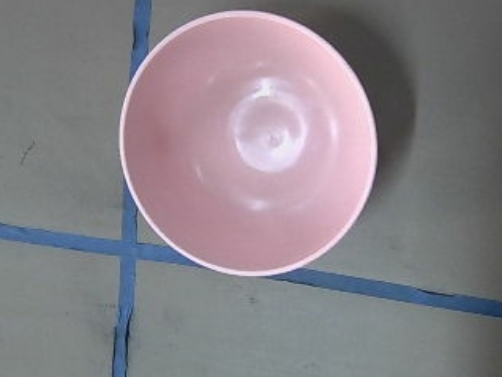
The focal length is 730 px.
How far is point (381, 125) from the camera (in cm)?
41.2
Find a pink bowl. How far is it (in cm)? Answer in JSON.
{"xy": [248, 138], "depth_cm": 41.9}
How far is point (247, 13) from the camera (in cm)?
35.9
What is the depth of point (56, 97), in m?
0.442
